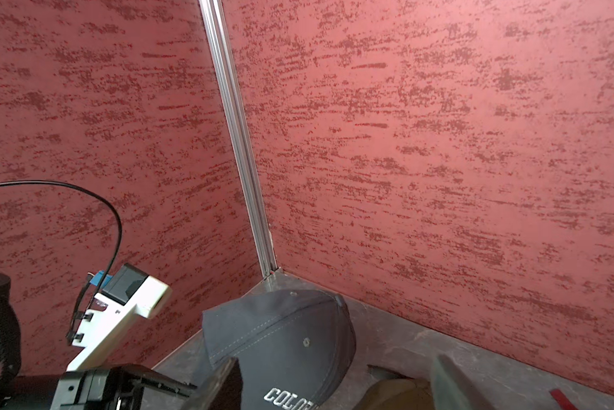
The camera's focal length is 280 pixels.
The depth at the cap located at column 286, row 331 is 0.299 meters.
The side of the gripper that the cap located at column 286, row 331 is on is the left.
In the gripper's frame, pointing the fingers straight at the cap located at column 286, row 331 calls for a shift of 0.058 meters to the left and 0.149 meters down.
